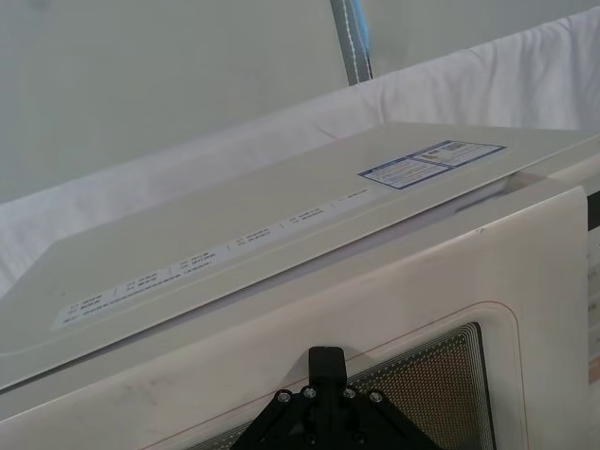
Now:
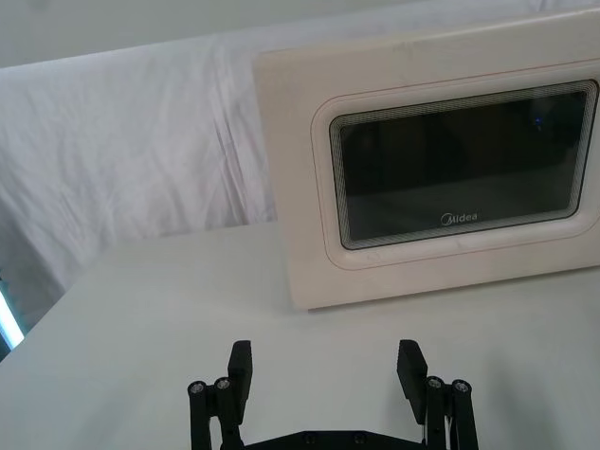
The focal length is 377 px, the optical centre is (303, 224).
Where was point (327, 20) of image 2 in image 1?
[139, 165]
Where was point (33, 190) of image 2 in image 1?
out of view
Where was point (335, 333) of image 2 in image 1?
out of view
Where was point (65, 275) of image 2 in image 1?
out of view
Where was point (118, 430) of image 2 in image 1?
out of view
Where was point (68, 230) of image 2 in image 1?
out of view
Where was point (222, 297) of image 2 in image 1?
out of view
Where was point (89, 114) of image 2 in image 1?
out of view
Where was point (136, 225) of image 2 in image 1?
out of view
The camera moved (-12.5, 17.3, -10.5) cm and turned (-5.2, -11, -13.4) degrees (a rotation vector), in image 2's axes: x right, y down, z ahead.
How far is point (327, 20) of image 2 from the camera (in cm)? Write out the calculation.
Match in image 1: (139, 165)
Lens distortion: small
With the camera's turn undone = (139, 165) rotated by (5.2, 11, 13.4) degrees = (237, 107)
Parallax in x = 237 - 327 = -90 px
Pixels from centre = 237 - 303 = -66 px
Depth = (focal length × move right - pixels from centre × move ahead) / parallax = (377 × (-12.5) - (-66) × (-10.5)) / (-90) = (-4712.5 - 693) / (-90) = -5405.5 / (-90) = 60.1 cm
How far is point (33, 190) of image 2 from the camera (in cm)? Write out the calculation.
Match in image 1: out of view, so can't triangulate
Depth by eye ≈ 66.7 cm
